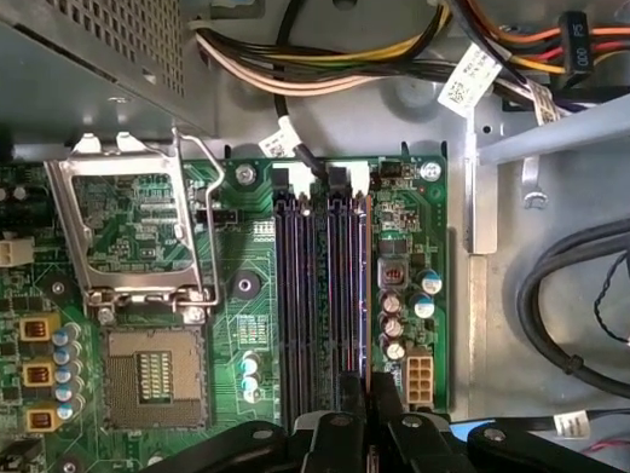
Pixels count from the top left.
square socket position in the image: (157, 380)
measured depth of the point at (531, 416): 205 mm
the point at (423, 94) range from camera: 195 mm
